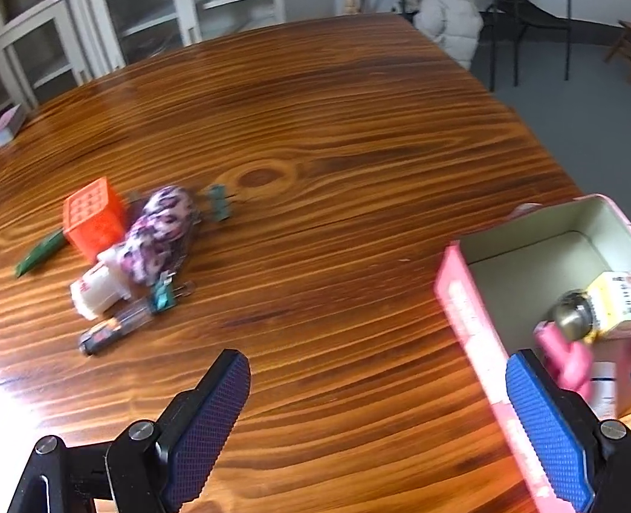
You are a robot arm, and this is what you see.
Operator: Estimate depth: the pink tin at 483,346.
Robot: About 219 millimeters.
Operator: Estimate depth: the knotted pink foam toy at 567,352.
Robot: About 198 millimeters.
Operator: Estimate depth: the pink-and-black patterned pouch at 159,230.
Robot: About 294 millimeters.
